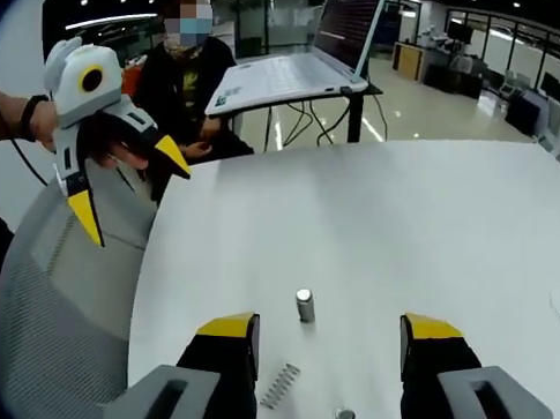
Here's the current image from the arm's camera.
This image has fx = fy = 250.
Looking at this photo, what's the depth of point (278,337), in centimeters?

22.8

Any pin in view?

Yes

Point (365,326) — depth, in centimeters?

22.3

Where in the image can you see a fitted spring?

Not in this picture

